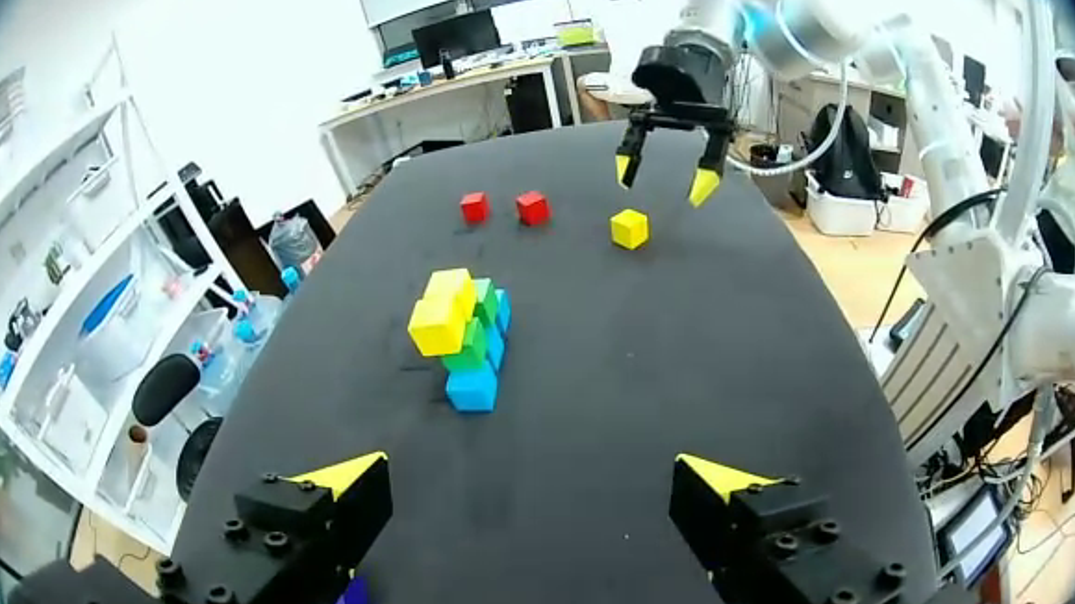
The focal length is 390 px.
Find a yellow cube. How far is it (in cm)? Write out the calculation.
Location: (434, 323)
Edges: (437, 297), (437, 354)
Span in the image = 354 - 297 = 57 px
Physical span ≈ 4.1 cm
Distance = focal length * physical span / span in the image = 390 * 4.1 / 57 = 28.1 cm
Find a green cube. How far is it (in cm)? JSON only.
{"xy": [467, 360], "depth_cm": 29.1}
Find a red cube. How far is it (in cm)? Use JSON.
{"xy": [534, 206], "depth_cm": 48.6}
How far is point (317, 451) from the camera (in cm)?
30.8
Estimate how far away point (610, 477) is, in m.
0.248
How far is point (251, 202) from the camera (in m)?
1.953
